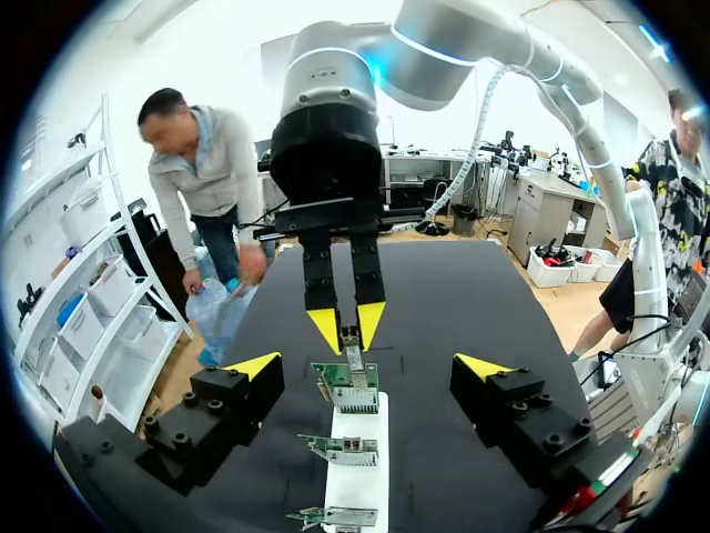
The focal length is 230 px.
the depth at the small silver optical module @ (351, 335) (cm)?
about 17.5 centimetres
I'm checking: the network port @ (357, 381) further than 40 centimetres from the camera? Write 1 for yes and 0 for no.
0
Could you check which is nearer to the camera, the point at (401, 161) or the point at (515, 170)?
the point at (515, 170)
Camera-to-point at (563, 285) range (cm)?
about 147.2 centimetres
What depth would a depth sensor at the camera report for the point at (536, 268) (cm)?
about 151.0 centimetres
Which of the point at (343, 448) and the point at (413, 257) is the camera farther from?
the point at (413, 257)
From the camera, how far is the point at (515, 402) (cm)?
about 6.1 centimetres
